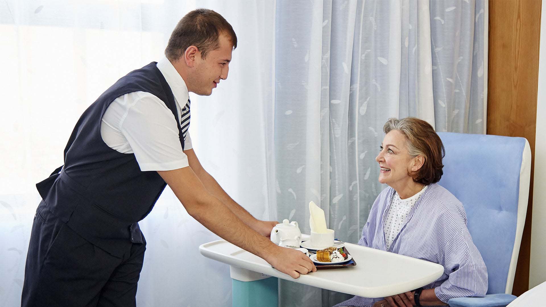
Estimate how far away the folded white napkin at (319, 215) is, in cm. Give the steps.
Endpoints: (312, 201), (318, 233)
Physical size ≈ 11.3 cm
Apparent size = sqrt((318 - 312)^2 + (233 - 201)^2) = 33 px
Focal length ≈ 460 px
Distance from the camera = focal length * physical size / apparent size = 460 * 11.3 / 33 = 157.5 cm
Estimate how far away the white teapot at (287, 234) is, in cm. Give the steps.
Endpoints: (270, 233), (301, 233)
Physical size ≈ 10.6 cm
Apparent size = 301 - 270 = 31 px
Distance from the camera = focal length * physical size / apparent size = 460 * 10.6 / 31 = 157.3 cm
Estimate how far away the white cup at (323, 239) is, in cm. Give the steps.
Endpoints: (309, 238), (334, 238)
Physical size ≈ 8.5 cm
Apparent size = 334 - 309 = 25 px
Distance from the camera = focal length * physical size / apparent size = 460 * 8.5 / 25 = 156.4 cm
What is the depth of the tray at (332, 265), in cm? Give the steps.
Endpoints: (314, 264), (350, 255)
Physical size ≈ 11.5 cm
Apparent size = sqrt((350 - 314)^2 + (264 - 255)^2) = 37 px
Distance from the camera = focal length * physical size / apparent size = 460 * 11.5 / 37 = 143.0 cm
